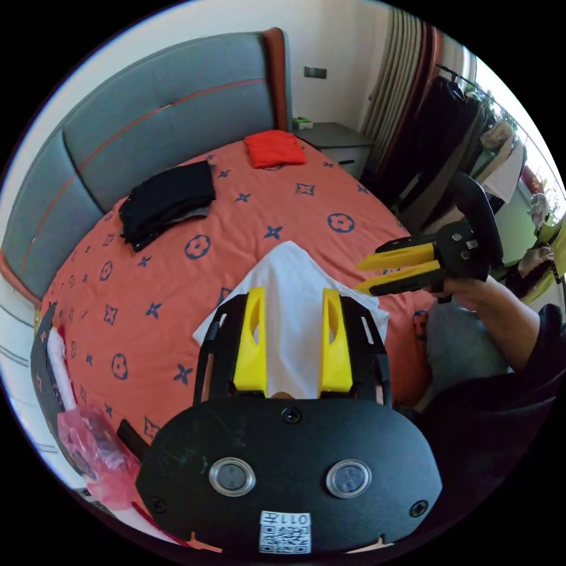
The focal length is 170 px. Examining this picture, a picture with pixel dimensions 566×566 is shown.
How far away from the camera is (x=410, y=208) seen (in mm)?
764

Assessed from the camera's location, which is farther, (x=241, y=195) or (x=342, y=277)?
(x=241, y=195)

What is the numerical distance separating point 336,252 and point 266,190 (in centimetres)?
30.7

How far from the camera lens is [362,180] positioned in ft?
3.541

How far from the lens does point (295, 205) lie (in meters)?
0.450

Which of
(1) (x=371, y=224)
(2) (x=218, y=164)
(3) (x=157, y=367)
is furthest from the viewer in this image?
(2) (x=218, y=164)

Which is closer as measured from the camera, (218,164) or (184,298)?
(184,298)

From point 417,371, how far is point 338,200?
20.94 inches

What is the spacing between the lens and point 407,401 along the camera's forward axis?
10.99 inches

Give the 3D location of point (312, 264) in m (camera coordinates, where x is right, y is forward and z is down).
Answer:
(0.063, 0.377, -0.055)

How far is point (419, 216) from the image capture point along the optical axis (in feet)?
2.381

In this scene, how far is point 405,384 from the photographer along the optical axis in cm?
29.3

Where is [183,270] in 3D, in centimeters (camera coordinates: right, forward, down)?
(-26.1, 37.8, -4.4)

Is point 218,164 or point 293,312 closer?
point 293,312

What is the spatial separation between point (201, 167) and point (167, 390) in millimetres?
707

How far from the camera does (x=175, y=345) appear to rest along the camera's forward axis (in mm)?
312

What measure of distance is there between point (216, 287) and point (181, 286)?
0.318ft

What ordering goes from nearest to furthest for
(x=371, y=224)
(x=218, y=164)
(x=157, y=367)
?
1. (x=157, y=367)
2. (x=371, y=224)
3. (x=218, y=164)

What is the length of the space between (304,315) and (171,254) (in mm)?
391

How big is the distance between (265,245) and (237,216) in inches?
5.38

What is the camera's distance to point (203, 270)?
0.379m

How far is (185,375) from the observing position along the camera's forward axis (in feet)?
0.955

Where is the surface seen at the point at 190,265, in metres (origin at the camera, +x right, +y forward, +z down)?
(-0.243, 0.384, -0.058)
